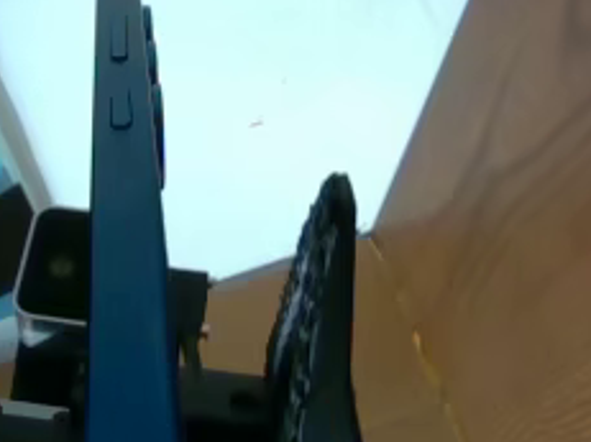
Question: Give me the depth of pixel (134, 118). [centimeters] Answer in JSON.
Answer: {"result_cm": 11.9}

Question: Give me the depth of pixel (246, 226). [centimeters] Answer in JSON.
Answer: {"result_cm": 91.2}

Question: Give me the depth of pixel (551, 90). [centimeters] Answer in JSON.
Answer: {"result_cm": 61.7}

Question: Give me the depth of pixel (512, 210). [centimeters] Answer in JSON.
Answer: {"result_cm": 71.5}

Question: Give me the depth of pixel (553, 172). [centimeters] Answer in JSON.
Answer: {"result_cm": 64.3}

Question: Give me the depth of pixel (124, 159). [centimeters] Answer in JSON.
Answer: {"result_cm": 11.2}

